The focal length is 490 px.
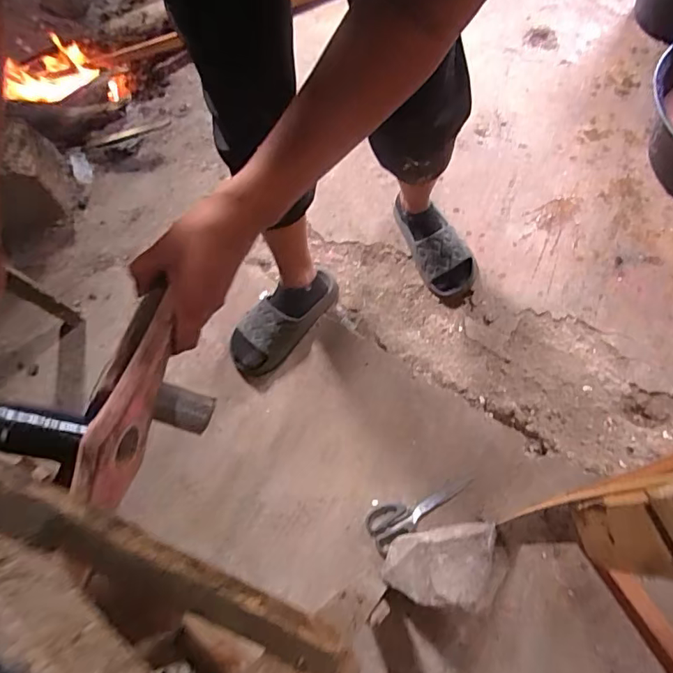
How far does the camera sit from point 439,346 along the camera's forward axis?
3.122ft

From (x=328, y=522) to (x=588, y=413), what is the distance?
511 mm

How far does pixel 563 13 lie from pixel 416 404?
1.125 m

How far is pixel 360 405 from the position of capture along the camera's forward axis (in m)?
0.911

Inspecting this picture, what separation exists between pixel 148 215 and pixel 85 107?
0.903 ft

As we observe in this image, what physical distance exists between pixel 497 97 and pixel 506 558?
1.012 meters

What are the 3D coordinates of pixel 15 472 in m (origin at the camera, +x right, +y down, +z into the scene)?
(-0.145, 0.063, 0.247)

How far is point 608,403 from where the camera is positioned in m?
0.860

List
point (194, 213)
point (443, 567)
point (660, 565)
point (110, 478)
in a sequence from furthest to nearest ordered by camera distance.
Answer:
point (443, 567) → point (194, 213) → point (110, 478) → point (660, 565)

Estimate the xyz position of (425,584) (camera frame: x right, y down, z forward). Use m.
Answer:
(0.128, 0.348, 0.681)

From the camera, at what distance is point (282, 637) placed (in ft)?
0.996

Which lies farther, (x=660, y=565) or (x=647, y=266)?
(x=647, y=266)

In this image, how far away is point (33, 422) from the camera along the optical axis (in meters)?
0.376

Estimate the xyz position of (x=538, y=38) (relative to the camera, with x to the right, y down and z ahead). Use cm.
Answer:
(53.1, -77.6, 120.3)

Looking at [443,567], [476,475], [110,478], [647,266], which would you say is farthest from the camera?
[647,266]

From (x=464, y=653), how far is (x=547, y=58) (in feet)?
4.342

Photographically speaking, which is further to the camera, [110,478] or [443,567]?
[443,567]

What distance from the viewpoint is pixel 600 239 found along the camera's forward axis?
0.962 metres

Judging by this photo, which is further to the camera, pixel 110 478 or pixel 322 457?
pixel 322 457

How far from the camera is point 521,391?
890 millimetres

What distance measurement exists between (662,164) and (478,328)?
581mm

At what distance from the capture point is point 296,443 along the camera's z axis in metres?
0.906

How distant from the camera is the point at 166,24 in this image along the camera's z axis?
4.299 ft
